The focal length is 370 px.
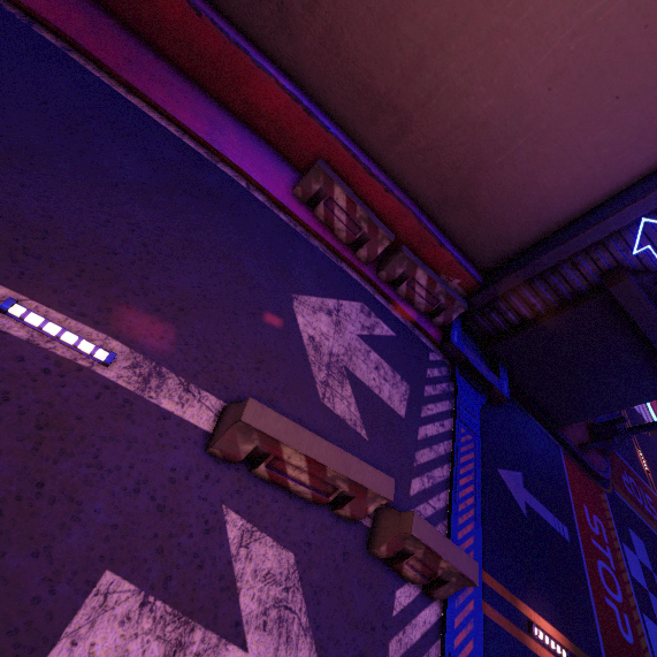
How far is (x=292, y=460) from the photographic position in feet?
15.4

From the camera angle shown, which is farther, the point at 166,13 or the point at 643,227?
the point at 643,227

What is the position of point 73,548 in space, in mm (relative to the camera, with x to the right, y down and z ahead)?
(-2335, 2002, 3436)

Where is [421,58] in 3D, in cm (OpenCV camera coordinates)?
(193, -561, 744)

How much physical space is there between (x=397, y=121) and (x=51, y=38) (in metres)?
6.67

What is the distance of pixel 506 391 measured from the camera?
33.2ft

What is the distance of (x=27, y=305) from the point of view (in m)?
4.06

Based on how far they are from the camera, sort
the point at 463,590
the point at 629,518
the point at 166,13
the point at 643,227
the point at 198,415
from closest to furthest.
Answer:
1. the point at 198,415
2. the point at 463,590
3. the point at 166,13
4. the point at 643,227
5. the point at 629,518

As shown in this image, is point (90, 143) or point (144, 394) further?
point (90, 143)

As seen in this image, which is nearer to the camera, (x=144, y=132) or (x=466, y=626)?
(x=466, y=626)

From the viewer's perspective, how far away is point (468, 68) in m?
7.41

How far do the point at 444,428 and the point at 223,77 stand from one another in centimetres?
902

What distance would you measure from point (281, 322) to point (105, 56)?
5.75 meters

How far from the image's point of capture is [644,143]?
7558mm

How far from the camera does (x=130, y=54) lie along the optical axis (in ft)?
22.8

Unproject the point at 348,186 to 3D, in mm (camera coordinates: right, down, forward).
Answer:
(445, -3264, 8362)

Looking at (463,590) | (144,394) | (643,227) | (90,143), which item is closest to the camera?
(144,394)

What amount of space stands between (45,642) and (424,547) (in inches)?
166

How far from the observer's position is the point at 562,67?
7.12 metres

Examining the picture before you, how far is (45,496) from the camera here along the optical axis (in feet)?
11.4

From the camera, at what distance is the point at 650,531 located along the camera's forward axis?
1361 cm

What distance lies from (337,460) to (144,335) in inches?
117

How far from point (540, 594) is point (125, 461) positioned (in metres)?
8.37
